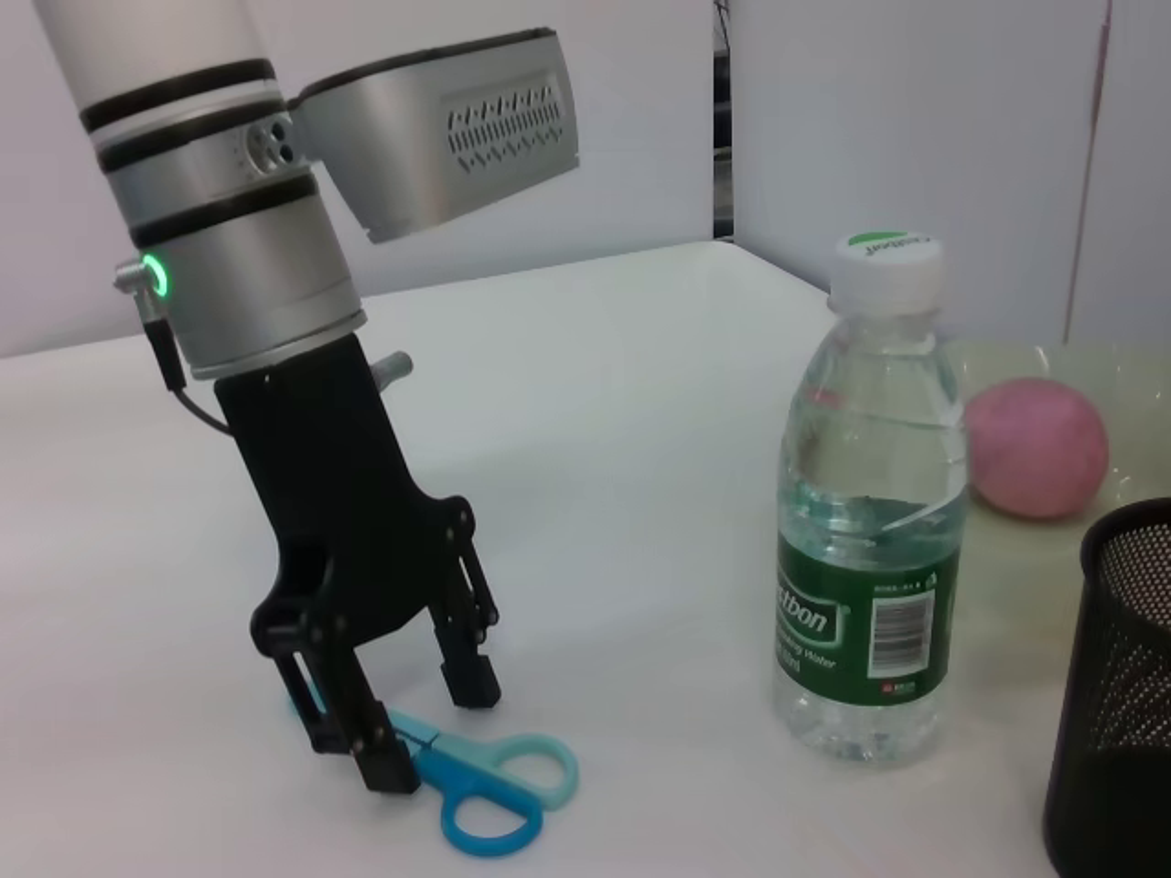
I need the bottle at the scissors. Do I move it left or right in the picture? -> left
Does the bottle span less than 2cm in width? -> Nope
Assuming the scissors stays put, should the bottle be carried down or up in the picture to reach it? -> down
